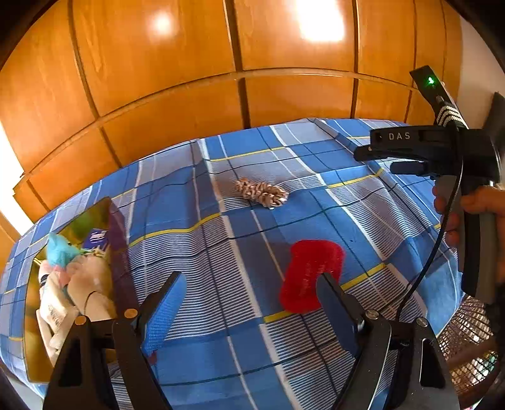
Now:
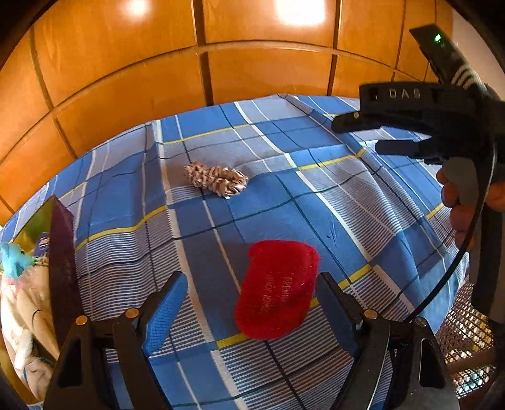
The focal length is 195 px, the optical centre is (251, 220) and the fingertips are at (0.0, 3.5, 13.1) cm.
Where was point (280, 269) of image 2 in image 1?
[315, 261]
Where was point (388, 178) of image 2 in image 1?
[402, 194]
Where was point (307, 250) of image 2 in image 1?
[336, 248]
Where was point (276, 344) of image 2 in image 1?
[311, 319]
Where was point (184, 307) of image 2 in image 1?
[237, 290]
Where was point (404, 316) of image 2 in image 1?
[412, 304]
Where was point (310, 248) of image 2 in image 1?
[338, 247]
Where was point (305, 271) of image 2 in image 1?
[334, 262]
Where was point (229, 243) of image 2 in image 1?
[274, 243]
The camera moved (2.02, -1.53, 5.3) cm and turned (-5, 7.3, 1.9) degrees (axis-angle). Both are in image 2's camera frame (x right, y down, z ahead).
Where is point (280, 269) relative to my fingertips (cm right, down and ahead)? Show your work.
In image 1: (315, 261)
Lens distortion: small
Without the rotation = (315, 261) rotated by (5, -7.3, -1.9) degrees = (289, 241)
Parallax in y = 241 − 269 = -28 px
Pixels from centre = 241 − 220 = 21 px
Depth = (focal length × move down − pixels from centre × move ahead) ÷ parallax = (195 × (-1.53) − 21 × 5.3) ÷ (-28) = (-298.35 − 111.3) ÷ (-28) = -409.65 ÷ (-28) = 14.6 cm
Right of the camera ≈ 2.2 cm
Down from the camera ≈ 3.9 cm
From the fingertips = (right, down, depth) − fingertips = (2.2, 3.9, 14.6) − (0.0, 3.5, 13.1) = (2.2, 0.4, 1.5) cm
Would the fingertips close on that exact spot? maybe
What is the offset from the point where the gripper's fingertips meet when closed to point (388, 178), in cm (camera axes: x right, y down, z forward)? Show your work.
In image 1: (402, 194)
Lens distortion: too large to triangulate
Estimated depth ≈ 24.0 cm
Right of the camera ≈ 21.1 cm
Down from the camera ≈ -6.4 cm
From the fingertips = (right, down, depth) − fingertips = (21.1, -6.4, 24.0) − (0.0, 3.5, 13.1) = (21.1, -9.9, 10.9) cm
Would the fingertips close on that exact spot? no
